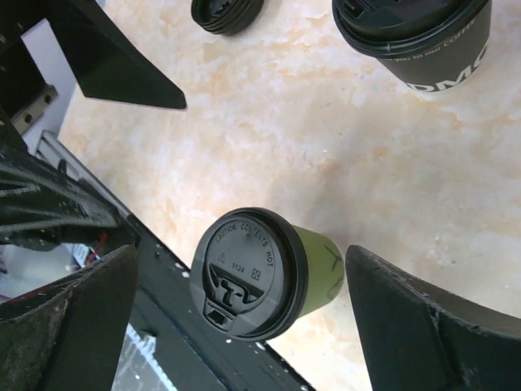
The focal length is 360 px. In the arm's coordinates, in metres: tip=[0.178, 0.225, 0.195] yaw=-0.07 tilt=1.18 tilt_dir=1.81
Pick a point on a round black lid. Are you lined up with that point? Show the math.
Round black lid: pixel (382, 20)
Going straight down, the gripper lands at: (378, 263)
Error right in the image ≈ 0.049 m
Error up in the image ≈ 0.125 m
Image right, in the arm's axes = (cos(yaw), sin(yaw)) = (cos(-0.07), sin(-0.07)) = (0.998, -0.070)
Image up, in the arm's axes = (-sin(yaw), cos(yaw)) = (0.070, 0.998)
Move = error right * image right + error up * image up = 0.049 * (0.998, -0.070) + 0.125 * (0.070, 0.998) = (0.058, 0.121) m
New position = tip + move = (0.178, 0.225) + (0.058, 0.121) = (0.236, 0.346) m
Length of the move = sqrt(0.058^2 + 0.121^2) = 0.134 m
Lined up (within 0.02 m)? 0.134 >= 0.02, so no
